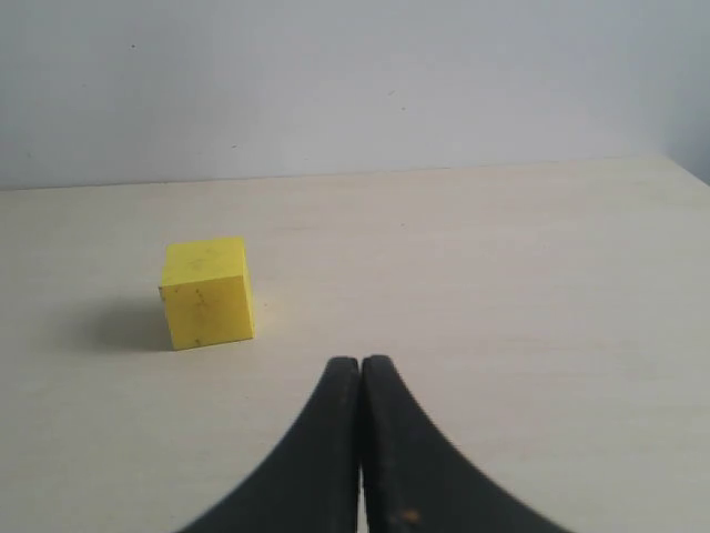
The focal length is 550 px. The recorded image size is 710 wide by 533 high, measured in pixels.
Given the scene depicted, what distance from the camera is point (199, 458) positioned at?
0.31 metres

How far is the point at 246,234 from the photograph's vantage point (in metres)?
0.54

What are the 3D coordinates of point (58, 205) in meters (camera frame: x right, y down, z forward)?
(-0.328, -0.043, 0.612)

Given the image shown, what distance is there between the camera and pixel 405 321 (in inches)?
16.31

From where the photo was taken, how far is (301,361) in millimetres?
381

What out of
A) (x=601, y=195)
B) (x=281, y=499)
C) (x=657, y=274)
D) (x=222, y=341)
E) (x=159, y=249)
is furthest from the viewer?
(x=601, y=195)

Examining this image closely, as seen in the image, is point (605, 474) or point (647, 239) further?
point (647, 239)

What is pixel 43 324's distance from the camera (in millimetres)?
425

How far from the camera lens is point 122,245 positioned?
53.0 cm

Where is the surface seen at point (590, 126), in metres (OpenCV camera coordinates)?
(0.286, -0.143, 0.664)

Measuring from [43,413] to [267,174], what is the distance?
383 mm

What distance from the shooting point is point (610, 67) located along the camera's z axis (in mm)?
635

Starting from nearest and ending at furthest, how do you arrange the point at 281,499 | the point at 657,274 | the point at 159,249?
the point at 281,499, the point at 657,274, the point at 159,249

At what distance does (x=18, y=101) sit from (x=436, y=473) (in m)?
0.69

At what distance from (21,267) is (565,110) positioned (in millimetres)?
601

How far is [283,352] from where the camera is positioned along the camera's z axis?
38.9 centimetres

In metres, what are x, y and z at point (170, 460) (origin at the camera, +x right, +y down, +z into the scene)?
(-0.104, 0.122, 0.312)

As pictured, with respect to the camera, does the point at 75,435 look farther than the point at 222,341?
No

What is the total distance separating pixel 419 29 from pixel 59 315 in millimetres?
449

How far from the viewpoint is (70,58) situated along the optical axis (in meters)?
0.59

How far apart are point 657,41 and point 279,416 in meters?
0.59

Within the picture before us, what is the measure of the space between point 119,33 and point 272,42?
0.525 ft

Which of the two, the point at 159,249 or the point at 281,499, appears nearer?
the point at 281,499
